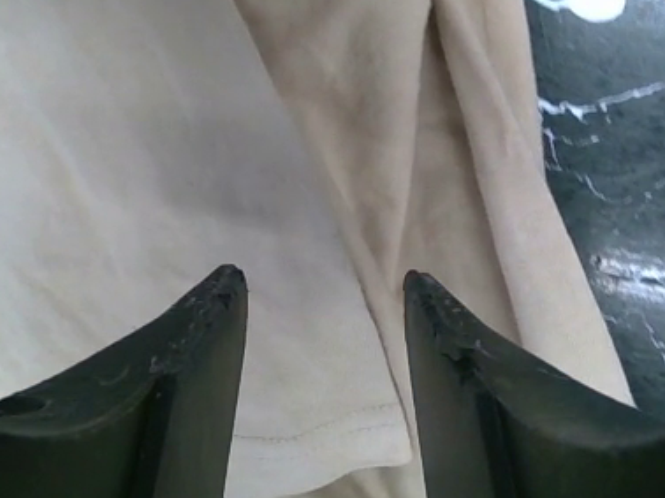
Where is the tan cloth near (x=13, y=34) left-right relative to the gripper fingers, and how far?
Should be 9.2 centimeters to the left.

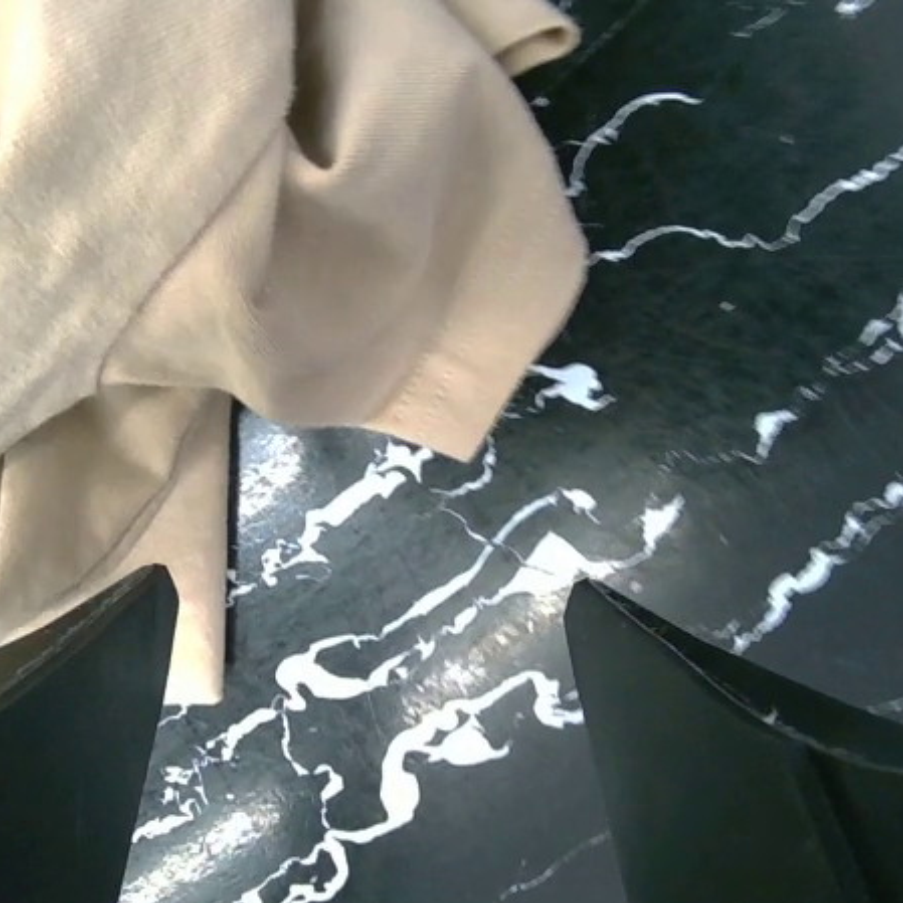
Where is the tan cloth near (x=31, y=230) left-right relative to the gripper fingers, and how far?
Should be 4.4 centimeters to the left.

